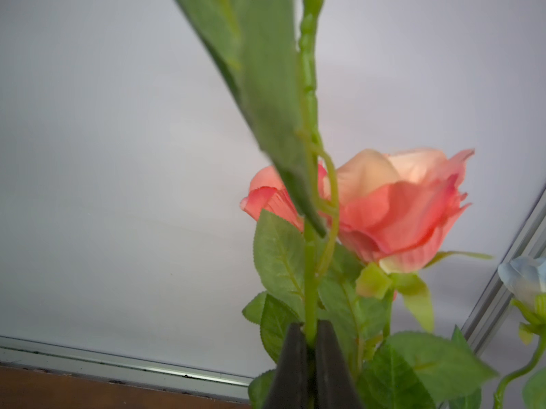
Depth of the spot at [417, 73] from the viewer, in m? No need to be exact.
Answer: 0.26 m
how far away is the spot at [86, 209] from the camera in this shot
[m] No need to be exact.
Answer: 0.36 m
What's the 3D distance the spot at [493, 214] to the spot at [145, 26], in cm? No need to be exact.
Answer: 51 cm
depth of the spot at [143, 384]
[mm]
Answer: 451 mm
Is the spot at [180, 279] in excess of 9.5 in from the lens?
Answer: yes
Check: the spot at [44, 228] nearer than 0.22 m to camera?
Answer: no
